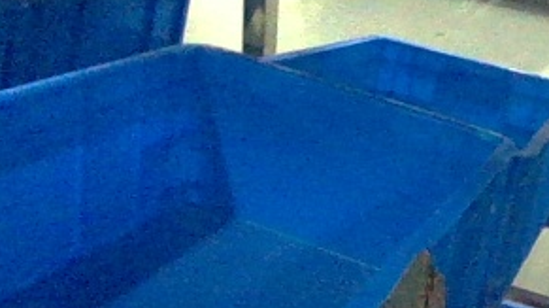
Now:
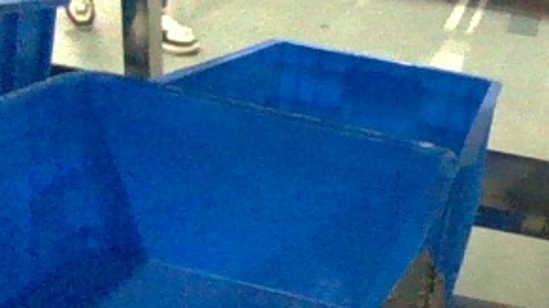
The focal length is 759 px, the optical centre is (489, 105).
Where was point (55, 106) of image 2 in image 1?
[168, 71]
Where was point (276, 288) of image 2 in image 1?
[345, 253]
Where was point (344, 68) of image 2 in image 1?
[438, 66]
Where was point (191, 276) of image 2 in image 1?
[272, 235]
